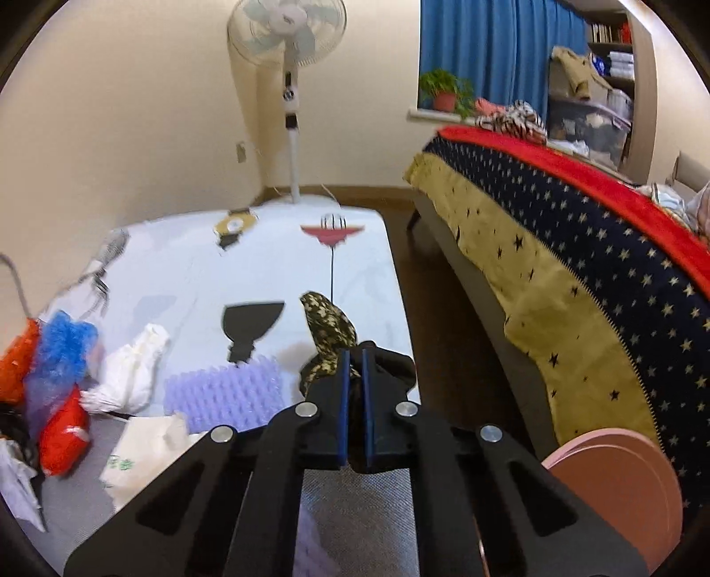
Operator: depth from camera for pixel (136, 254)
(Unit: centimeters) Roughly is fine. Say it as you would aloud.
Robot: Twenty-nine centimetres
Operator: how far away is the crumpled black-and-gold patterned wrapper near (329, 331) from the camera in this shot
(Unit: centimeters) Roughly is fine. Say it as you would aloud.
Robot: Fourteen centimetres
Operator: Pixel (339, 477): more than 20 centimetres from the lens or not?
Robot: No
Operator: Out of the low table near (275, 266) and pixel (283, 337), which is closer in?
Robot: Pixel (283, 337)
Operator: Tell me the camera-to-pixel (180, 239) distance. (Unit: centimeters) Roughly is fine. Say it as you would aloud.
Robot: Thirty-two centimetres
